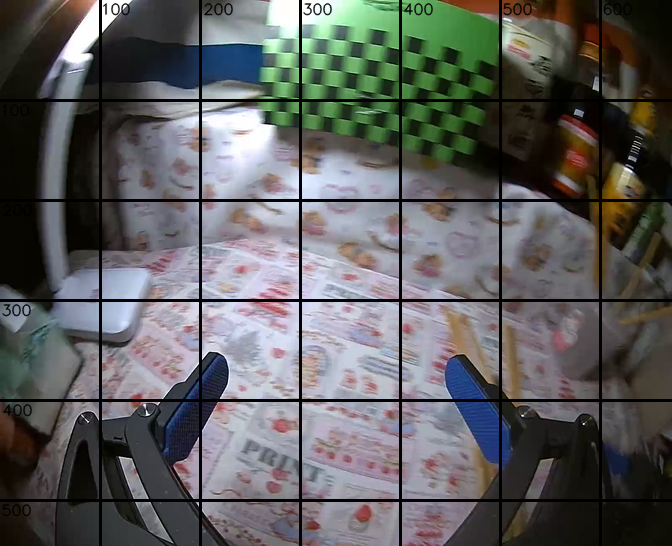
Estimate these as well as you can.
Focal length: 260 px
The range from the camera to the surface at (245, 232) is 29 cm.
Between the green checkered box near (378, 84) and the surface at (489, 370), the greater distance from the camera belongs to the surface at (489, 370).
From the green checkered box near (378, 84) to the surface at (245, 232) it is 22 cm.
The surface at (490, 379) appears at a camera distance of 20 cm.
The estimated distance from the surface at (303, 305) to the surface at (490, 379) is 19 cm.
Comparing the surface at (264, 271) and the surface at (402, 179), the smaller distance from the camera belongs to the surface at (402, 179).
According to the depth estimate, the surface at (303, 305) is 23 cm from the camera.
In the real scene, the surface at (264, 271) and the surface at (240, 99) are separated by 21 cm, point to point.
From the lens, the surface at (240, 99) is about 24 cm away.
